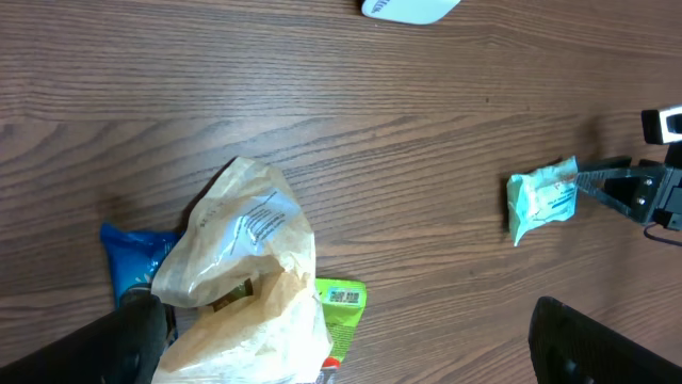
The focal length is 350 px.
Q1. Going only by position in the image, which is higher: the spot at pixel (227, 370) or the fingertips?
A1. the fingertips

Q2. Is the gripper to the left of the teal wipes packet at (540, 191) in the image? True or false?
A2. true

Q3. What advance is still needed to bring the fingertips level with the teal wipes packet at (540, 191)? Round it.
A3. around 29 cm

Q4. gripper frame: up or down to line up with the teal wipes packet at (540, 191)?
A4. down

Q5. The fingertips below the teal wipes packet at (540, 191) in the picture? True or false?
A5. true

